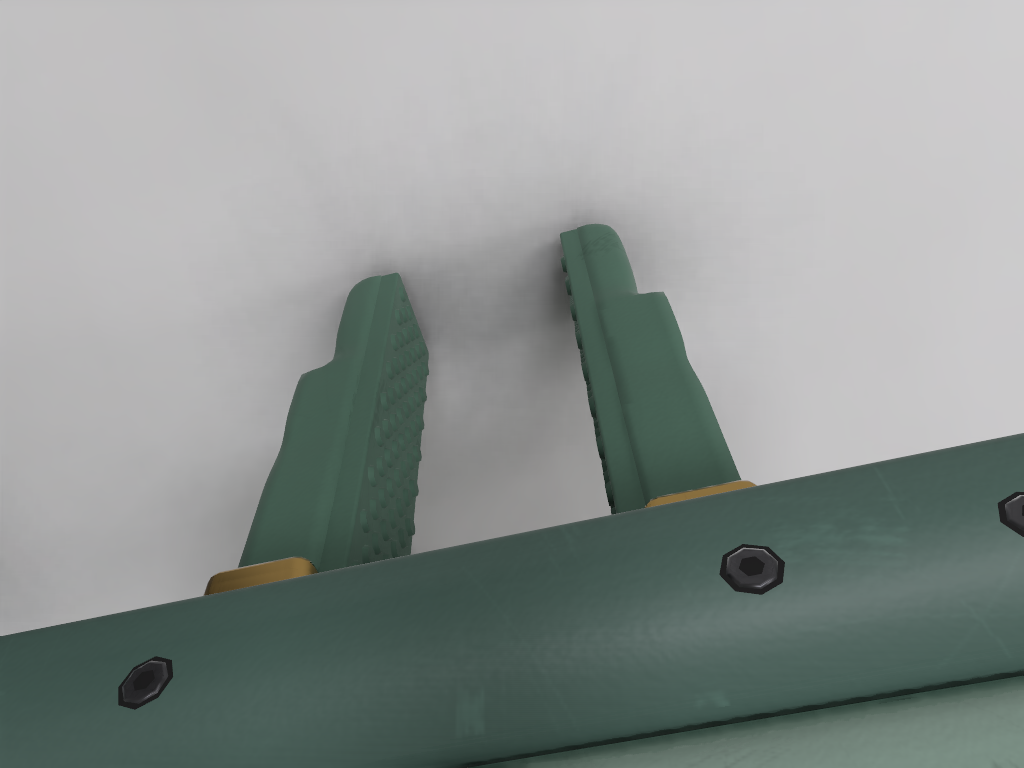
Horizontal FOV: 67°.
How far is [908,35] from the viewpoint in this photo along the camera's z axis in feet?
0.433

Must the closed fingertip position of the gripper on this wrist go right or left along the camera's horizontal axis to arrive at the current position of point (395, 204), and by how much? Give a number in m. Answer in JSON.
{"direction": "left", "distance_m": 0.018}

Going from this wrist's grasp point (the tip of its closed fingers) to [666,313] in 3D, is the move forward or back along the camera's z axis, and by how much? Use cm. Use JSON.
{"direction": "back", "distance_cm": 3.9}

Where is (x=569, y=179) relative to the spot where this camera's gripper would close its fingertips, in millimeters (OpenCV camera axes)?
(15, -21, -8)

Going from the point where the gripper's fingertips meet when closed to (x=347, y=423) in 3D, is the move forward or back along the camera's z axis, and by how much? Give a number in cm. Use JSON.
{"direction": "back", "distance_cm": 4.2}

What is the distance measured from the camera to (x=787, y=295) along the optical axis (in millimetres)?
156

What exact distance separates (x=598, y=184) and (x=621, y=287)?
0.031 meters

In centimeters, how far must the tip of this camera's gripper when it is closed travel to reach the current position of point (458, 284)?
0.8

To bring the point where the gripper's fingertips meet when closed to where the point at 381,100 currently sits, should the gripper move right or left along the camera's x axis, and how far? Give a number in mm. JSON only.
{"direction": "left", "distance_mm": 19}

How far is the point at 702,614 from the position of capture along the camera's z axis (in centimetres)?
5.7

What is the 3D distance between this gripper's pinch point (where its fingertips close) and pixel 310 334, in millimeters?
39

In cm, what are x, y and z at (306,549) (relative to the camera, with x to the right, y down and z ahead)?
(-2.4, 1.9, 9.1)

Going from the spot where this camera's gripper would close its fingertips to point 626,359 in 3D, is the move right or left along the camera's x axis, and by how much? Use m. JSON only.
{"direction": "right", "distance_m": 0.020}

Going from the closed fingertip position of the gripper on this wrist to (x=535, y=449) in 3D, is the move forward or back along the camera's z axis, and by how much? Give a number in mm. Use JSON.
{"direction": "forward", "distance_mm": 24}

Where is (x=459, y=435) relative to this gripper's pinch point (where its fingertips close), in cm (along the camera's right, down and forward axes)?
(-0.8, 2.9, 2.2)

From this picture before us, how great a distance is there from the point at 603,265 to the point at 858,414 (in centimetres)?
8.0

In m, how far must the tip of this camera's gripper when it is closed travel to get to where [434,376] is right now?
0.024

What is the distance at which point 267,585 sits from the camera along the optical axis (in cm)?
7.0

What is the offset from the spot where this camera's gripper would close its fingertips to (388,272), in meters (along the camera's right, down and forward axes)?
(-0.020, -0.005, 0.002)

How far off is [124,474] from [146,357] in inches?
1.30
